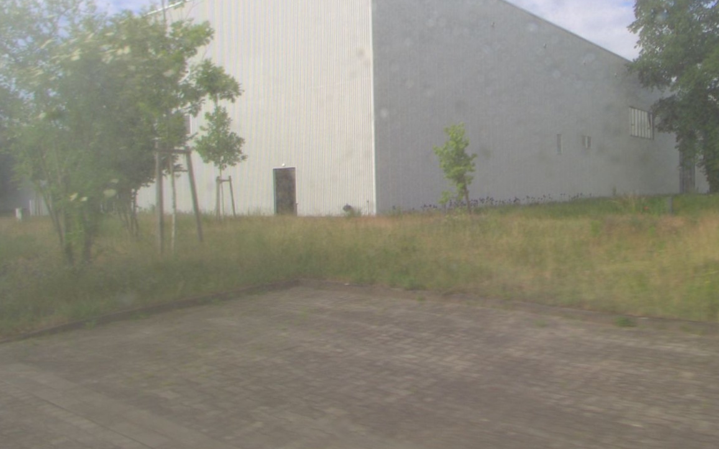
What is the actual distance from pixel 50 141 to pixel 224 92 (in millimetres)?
3268

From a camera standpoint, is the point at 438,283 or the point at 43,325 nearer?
the point at 43,325

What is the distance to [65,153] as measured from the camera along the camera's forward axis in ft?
26.2

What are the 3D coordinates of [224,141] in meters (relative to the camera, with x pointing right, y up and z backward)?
(-5.31, 3.22, -25.22)

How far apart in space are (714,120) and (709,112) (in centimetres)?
109

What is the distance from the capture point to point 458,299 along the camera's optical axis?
7660mm

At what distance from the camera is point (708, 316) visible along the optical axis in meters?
6.08

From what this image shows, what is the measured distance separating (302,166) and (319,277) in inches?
1064

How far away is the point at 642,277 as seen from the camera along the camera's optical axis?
8320 mm

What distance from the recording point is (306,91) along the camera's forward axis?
35.7 metres

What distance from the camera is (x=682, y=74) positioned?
55.9 metres

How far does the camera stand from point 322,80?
114 feet

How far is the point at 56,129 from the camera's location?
868 cm

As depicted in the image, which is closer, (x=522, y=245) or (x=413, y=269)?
(x=413, y=269)

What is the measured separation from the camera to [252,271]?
962 centimetres

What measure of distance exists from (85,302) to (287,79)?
99.4ft

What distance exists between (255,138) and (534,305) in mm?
33664

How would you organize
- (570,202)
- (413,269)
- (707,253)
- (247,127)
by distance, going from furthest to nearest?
(570,202)
(247,127)
(707,253)
(413,269)

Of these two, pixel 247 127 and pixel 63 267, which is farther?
pixel 247 127

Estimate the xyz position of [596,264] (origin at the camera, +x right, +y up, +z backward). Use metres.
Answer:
(4.03, -0.66, -10.00)

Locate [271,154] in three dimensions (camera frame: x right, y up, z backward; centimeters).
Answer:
(-523, 411, -3808)

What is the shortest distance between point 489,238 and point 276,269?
5320mm

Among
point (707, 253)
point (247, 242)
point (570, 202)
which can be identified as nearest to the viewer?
point (707, 253)
